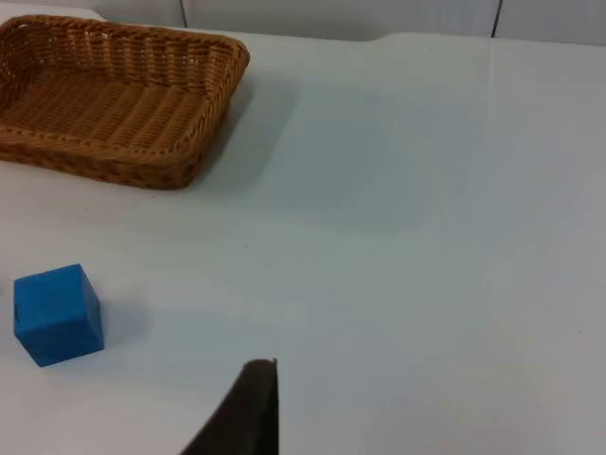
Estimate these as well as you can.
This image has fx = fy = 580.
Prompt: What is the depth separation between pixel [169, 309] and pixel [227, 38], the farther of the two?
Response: 13.6 centimetres

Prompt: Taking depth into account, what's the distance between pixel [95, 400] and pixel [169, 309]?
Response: 8.7 centimetres

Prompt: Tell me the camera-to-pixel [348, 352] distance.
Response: 43.6 centimetres

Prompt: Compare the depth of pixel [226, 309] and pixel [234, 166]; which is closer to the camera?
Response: pixel [226, 309]

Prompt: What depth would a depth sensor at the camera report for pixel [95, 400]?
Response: 41.9 centimetres

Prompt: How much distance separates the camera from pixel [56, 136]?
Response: 51.5 centimetres

